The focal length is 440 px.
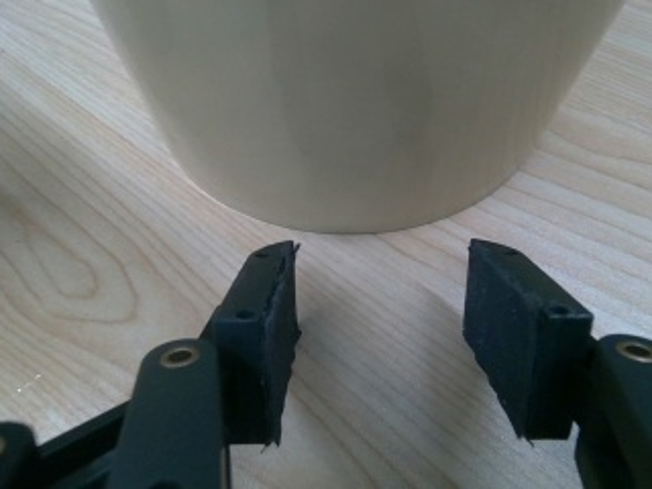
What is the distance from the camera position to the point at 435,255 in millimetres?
120

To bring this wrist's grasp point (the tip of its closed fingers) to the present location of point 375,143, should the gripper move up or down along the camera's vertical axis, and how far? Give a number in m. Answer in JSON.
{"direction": "up", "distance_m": 0.028}

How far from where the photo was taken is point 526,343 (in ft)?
0.223

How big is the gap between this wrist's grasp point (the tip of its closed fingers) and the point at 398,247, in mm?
13

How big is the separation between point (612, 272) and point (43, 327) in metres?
0.148

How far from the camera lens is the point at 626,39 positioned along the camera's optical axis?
16.6cm

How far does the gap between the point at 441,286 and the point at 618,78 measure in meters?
0.111

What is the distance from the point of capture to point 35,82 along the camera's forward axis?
164 mm

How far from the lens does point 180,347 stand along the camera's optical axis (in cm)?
6.5

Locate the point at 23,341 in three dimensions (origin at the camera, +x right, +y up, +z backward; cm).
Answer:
(-7.4, -2.4, -11.2)

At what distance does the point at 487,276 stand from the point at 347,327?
1.58 inches

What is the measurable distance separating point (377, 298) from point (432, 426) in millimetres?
33

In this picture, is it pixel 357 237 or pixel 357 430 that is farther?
pixel 357 237

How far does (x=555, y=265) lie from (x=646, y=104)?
0.260 ft

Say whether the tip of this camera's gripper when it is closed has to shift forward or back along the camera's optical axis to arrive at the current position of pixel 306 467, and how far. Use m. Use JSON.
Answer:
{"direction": "back", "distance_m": 0.018}

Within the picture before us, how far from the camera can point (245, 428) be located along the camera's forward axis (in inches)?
2.68

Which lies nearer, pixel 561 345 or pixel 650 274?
pixel 561 345

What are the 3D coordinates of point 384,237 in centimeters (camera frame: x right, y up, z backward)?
(1.6, 0.2, -12.3)

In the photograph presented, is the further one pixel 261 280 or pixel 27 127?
pixel 27 127

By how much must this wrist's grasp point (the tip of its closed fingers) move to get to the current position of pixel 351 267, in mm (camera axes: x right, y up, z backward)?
(-7, 0, -7)

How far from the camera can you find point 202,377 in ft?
0.192

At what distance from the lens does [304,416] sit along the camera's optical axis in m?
0.099

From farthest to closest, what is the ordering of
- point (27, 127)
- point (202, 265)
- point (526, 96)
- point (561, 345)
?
point (27, 127) > point (202, 265) > point (526, 96) > point (561, 345)

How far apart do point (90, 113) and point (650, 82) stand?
0.649 feet

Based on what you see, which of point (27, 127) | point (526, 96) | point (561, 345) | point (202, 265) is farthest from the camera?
point (27, 127)

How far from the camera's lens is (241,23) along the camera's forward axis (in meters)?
0.073

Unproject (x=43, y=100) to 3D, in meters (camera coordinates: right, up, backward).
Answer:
(-0.099, 0.050, -0.158)
